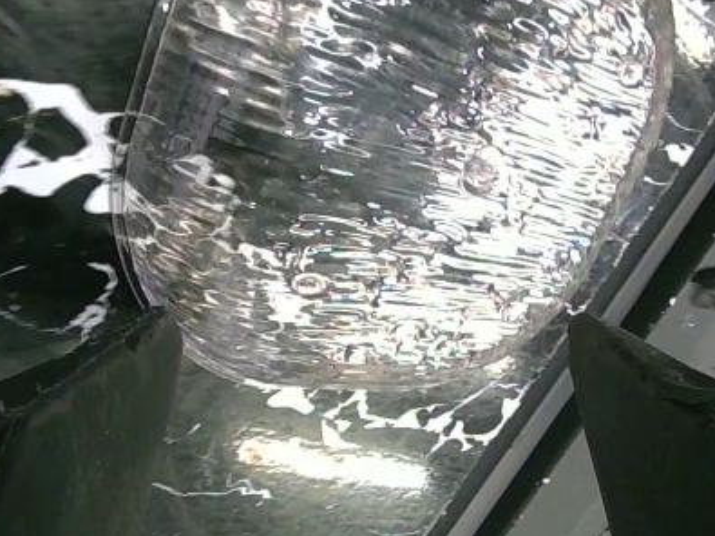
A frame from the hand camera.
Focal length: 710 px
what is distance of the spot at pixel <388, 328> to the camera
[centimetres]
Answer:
17.7 centimetres.
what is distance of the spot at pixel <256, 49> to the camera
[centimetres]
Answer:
13.3 centimetres.
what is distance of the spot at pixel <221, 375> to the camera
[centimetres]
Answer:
17.5 centimetres.
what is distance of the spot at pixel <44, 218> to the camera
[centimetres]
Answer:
13.7 centimetres.
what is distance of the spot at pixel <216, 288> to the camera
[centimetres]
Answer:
15.5 centimetres.
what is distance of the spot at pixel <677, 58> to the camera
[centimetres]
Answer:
20.0 centimetres.
